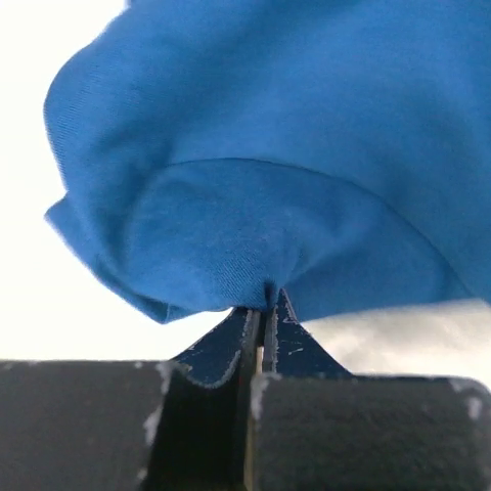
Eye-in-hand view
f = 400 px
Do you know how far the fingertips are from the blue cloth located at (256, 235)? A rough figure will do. 1 in
